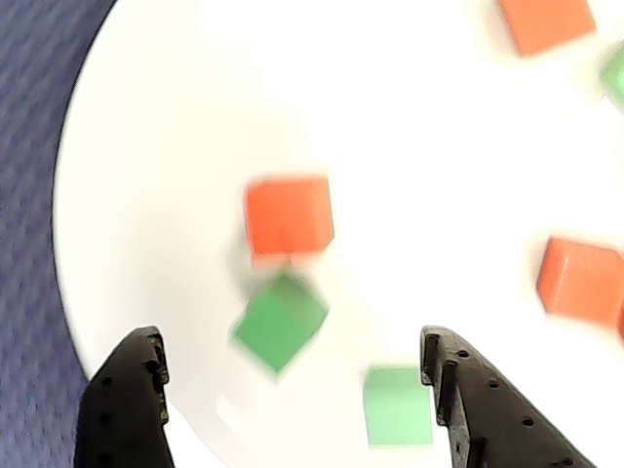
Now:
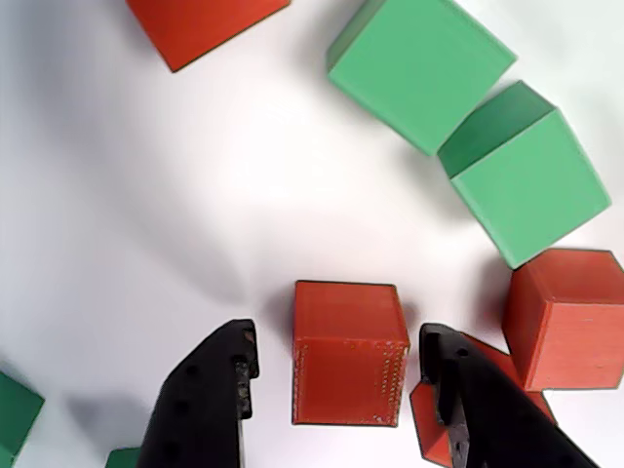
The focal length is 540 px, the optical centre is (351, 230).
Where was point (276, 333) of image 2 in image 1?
[521, 270]
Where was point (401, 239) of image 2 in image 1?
[602, 215]
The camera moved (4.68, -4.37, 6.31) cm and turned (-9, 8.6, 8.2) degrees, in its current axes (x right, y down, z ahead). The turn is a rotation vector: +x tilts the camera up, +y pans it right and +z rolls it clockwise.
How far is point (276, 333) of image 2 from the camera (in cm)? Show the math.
Match in image 1: (521, 270)
Lens distortion: too large to triangulate
Estimated depth ~ 11.6 cm
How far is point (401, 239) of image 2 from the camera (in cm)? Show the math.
Match in image 1: (602, 215)
Lens distortion: too large to triangulate
Estimated depth ~ 10.8 cm
